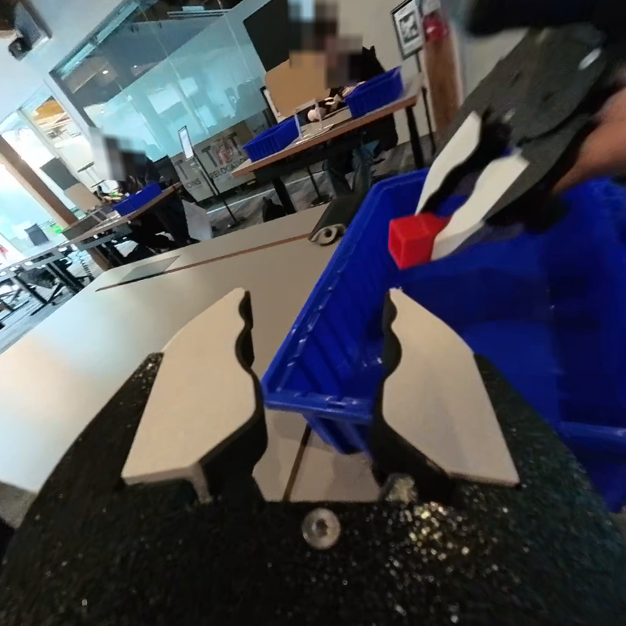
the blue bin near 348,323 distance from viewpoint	367 mm
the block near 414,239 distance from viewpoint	245 mm
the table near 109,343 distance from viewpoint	720 mm
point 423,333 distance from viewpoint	99 mm
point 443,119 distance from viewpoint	2232 mm
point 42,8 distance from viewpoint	3767 mm
